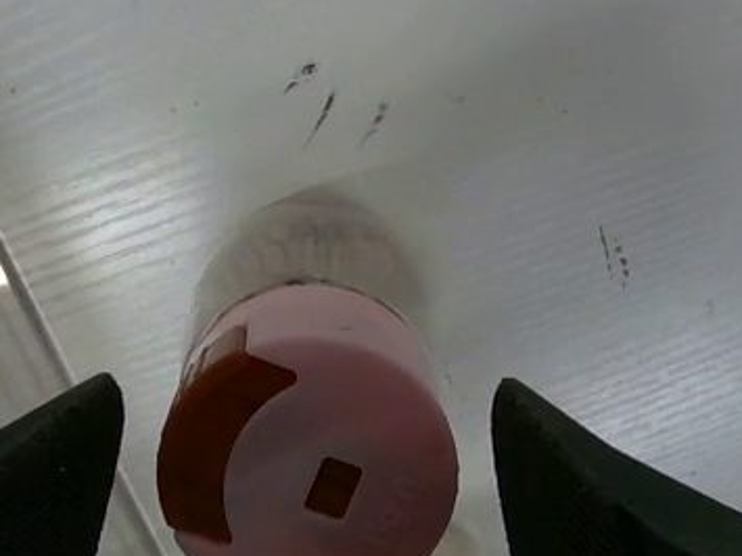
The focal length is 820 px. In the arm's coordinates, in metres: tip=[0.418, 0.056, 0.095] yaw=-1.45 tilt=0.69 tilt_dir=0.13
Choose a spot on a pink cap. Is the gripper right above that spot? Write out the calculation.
Pink cap: at (306, 444)
Going straight down, the gripper lands at: (303, 396)
Gap right in the image ≈ 0.002 m
Gap up in the image ≈ 0.001 m
Image right, in the arm's axes = (cos(yaw), sin(yaw)) = (cos(-1.45), sin(-1.45)) = (0.121, -0.993)
Image up, in the arm's axes = (-sin(yaw), cos(yaw)) = (0.993, 0.121)
Move = gap right × image right + gap up × image up = 0.002 × (0.121, -0.993) + 0.001 × (0.993, 0.121) = (0.001, -0.002) m
Goal = tip + move = (0.418, 0.056) + (0.001, -0.002) = (0.419, 0.054) m
Length of the move = √(0.001² + (-0.002)²) = 0.002 m
Lined up (within 0.02 m)? 0.002 < 0.02, so yes
